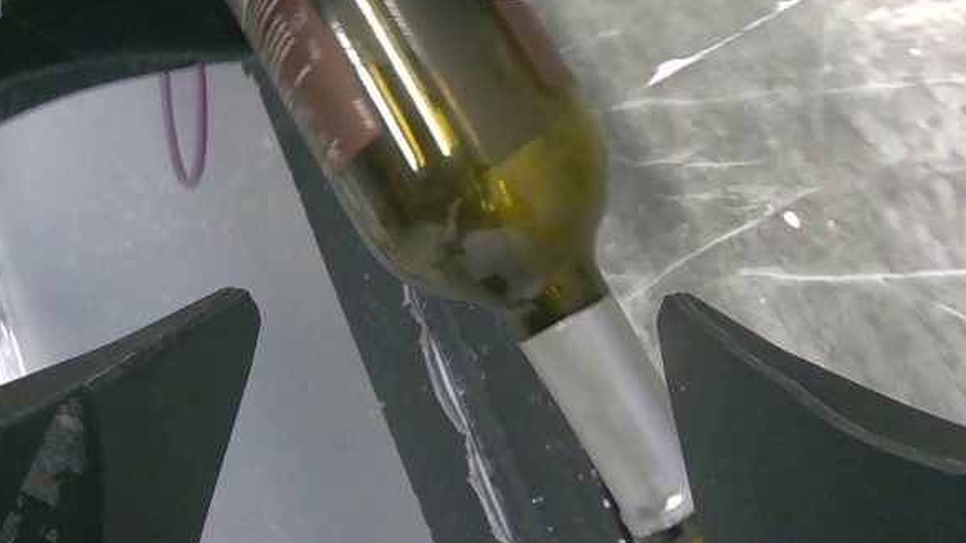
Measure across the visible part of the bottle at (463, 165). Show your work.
True span ≈ 6.7 cm
Opposite edges: (359, 231), (576, 95)
Span in the image = √((576 − 359)² + (231 − 95)²) = 256 px
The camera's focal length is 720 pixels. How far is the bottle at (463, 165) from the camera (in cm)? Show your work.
Depth = focal length × true span ÷ span in the image = 720 × 6.7 ÷ 256 = 18.8 cm
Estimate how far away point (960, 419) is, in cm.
28.4
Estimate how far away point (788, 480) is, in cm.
8.7
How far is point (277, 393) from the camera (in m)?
0.474
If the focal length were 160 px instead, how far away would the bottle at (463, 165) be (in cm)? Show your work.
Depth = focal length × true span ÷ span in the image = 160 × 6.7 ÷ 256 = 4.2 cm
